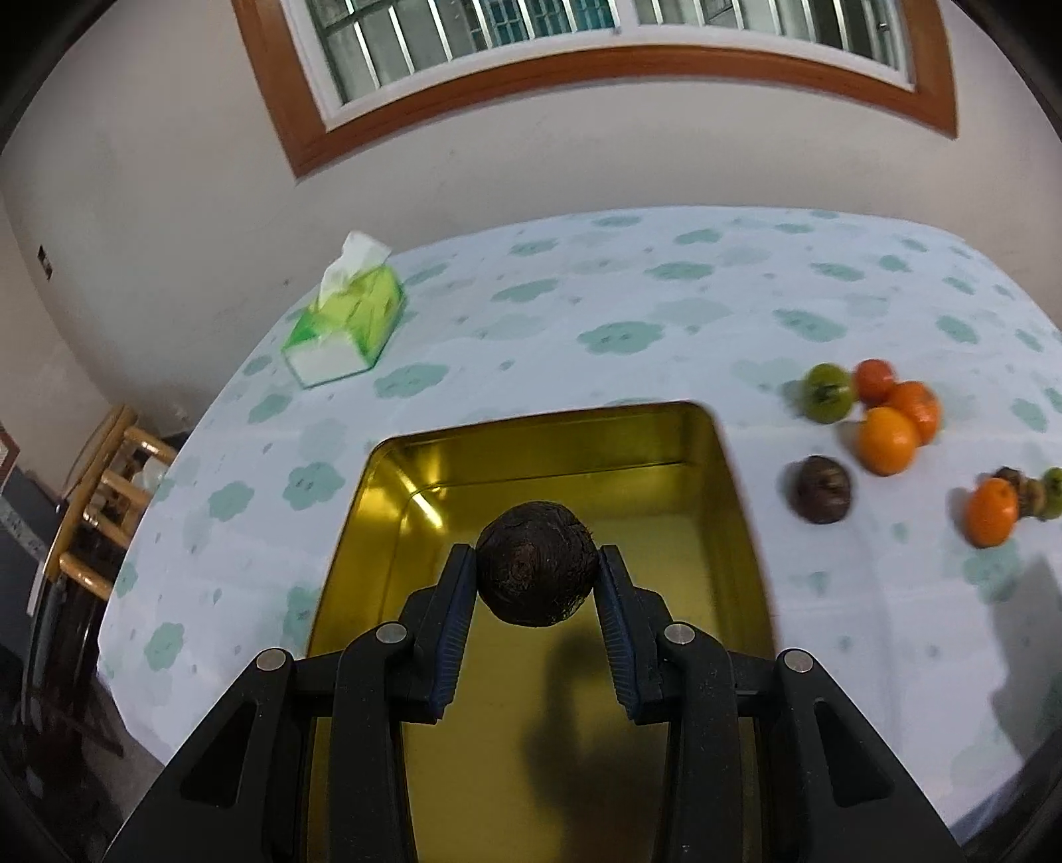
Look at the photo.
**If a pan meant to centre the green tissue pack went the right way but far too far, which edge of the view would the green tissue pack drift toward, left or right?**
Right

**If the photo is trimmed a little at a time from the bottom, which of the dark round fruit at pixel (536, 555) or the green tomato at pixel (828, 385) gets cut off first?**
The dark round fruit

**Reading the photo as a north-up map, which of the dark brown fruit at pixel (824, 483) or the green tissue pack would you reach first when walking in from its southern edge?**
The dark brown fruit

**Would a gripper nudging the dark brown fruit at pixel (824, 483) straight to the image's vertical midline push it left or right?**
Left

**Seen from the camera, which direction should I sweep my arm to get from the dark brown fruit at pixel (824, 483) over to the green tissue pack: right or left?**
Left

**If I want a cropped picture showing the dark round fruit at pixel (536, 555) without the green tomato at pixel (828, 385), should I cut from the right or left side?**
Right

